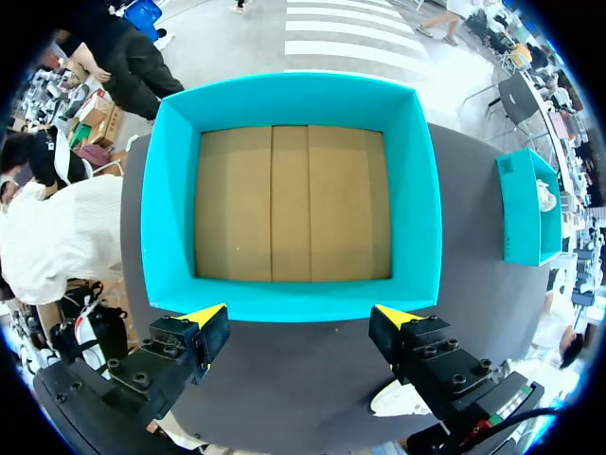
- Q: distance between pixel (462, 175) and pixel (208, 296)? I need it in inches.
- 21.9 in.
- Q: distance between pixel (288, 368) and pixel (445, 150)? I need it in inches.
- 22.9 in.
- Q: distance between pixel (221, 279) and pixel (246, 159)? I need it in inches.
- 8.5 in.
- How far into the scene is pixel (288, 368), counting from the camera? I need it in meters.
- 0.339 m.
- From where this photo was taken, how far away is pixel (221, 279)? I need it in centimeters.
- 33.1 cm.
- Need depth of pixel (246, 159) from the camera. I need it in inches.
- 13.0 in.
